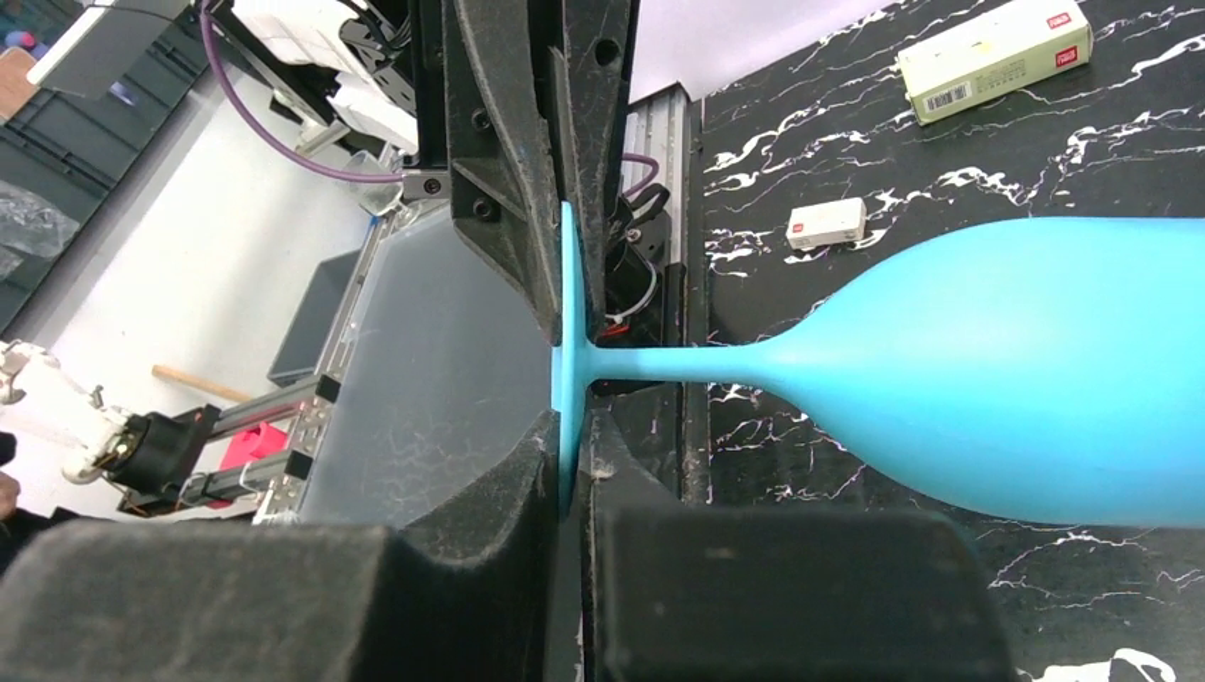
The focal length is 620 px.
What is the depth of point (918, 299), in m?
0.127
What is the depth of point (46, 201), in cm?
184.9
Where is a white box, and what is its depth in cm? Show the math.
Location: (826, 223)
Opposite edges: (787, 230), (864, 217)
Apparent size = sqrt((864 - 787)^2 + (230 - 217)^2) = 78 px
Real size ≈ 5.7 cm
Depth = focal length * real size / apparent size = 620 * 5.7 / 78 = 45.3 cm
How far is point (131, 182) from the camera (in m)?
2.060
